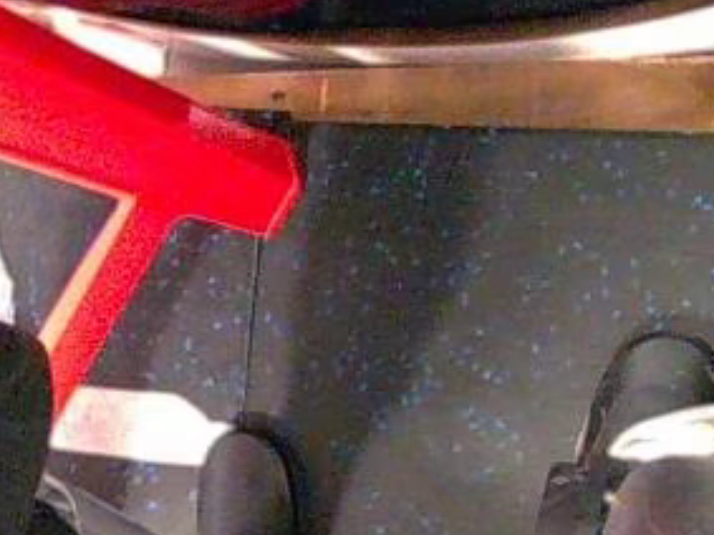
Query: For this image, determine the depth of the spot at (500, 493). In cm, please.
Result: About 62.2 cm
Query: Where along the depth axis is the spot at (432, 362), counting from the camera (cm)?
Result: About 64.3 cm
Query: What distance separates the spot at (288, 425) from the camera (cm)?
Result: About 66.5 cm
Query: Work out how far the spot at (692, 228) is from the camera's viewpoint. In cm, please.
Result: About 61.7 cm
Query: Taking the spot at (11, 392) as the reference, how far behind it is the spot at (187, 516) in depth (cm)?
Result: About 60.7 cm
Query: need distance the spot at (432, 362) to the spot at (500, 493)
In cm, please.
Result: About 8.8 cm
